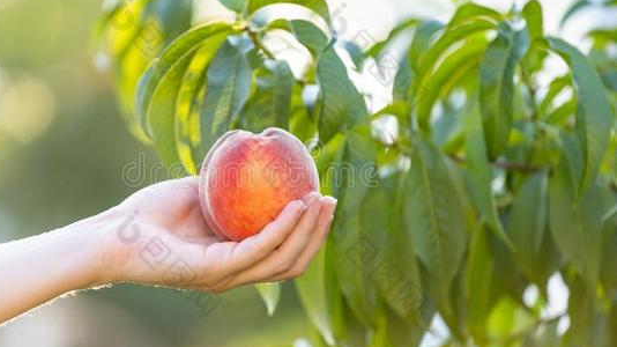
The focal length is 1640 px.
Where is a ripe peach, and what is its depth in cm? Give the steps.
Position in the image: (253, 181)
Edges: (203, 215), (303, 145)
Apparent span = sqrt((303 - 203)^2 + (215 - 145)^2) = 122 px
Physical span ≈ 7.6 cm
Depth = focal length * physical span / apparent span = 1640 * 7.6 / 122 = 102.2 cm
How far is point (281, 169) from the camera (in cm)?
101.9
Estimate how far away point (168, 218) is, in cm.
101.1
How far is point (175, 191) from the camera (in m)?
1.024
